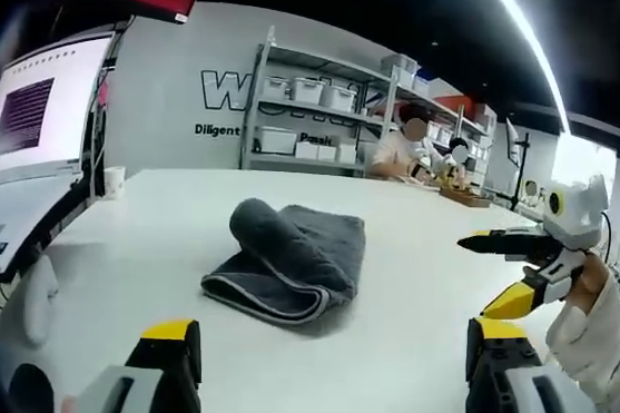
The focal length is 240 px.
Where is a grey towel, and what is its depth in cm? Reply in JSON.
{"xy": [296, 266], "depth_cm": 28.8}
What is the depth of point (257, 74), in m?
2.046
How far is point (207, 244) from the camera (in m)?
0.369
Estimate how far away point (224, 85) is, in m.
2.061
